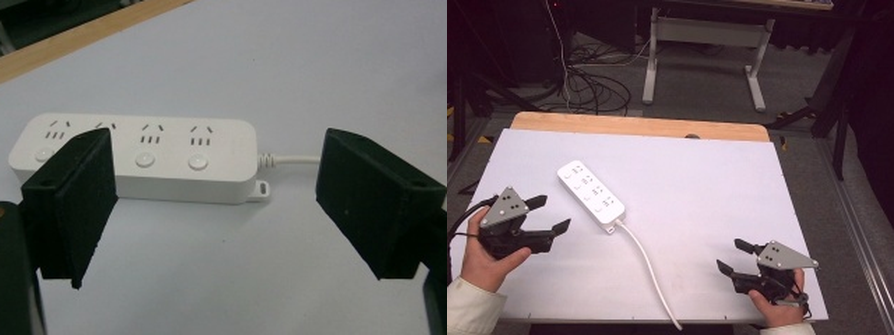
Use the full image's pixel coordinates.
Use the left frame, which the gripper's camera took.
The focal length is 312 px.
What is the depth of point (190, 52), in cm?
40.2
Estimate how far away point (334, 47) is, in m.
0.398
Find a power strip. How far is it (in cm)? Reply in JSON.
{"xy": [163, 158], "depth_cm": 24.7}
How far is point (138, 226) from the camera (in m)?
0.243
